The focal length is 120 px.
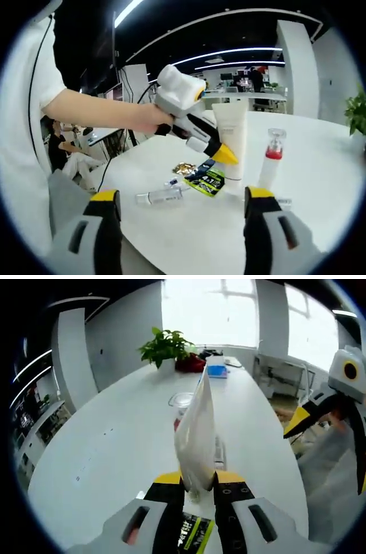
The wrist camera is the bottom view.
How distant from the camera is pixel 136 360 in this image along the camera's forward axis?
2.040 metres

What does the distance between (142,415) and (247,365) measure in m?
2.038

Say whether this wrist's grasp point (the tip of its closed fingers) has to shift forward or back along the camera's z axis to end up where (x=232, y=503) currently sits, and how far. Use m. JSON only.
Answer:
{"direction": "back", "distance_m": 0.069}

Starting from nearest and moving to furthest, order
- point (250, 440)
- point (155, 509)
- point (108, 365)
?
point (155, 509) < point (250, 440) < point (108, 365)

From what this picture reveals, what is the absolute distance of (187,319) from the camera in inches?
60.34

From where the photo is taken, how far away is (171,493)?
7.5 cm

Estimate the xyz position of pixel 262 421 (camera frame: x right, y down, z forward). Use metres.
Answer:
(0.226, 0.005, 0.356)

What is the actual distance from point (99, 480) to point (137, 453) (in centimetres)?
13.9

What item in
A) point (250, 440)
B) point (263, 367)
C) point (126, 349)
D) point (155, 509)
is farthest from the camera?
point (126, 349)

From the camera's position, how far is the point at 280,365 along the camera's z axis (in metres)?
1.467

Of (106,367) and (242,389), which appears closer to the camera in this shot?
(242,389)

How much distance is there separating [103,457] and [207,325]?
219.3cm

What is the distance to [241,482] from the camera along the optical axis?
3.17 inches

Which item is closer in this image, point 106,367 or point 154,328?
point 154,328

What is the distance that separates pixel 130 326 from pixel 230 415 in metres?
2.571

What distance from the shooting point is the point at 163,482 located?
0.290 ft

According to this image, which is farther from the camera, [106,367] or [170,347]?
[106,367]

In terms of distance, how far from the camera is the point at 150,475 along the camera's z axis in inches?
9.37

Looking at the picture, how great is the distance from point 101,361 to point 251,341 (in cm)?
325.9

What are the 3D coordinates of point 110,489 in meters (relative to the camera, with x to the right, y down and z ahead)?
(-0.197, 0.162, 0.198)

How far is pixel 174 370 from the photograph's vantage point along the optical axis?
0.864 m

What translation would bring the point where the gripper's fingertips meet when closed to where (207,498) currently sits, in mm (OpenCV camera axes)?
(28, 97, 68)

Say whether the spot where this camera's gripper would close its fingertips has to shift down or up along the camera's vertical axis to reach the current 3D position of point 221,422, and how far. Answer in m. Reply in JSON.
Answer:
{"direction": "up", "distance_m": 0.044}

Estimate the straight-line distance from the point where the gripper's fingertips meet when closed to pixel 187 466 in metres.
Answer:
0.056

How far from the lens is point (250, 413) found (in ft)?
1.298

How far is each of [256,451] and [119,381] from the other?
1160 millimetres

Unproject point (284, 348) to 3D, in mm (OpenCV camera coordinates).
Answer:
(1610, -1273, 1424)
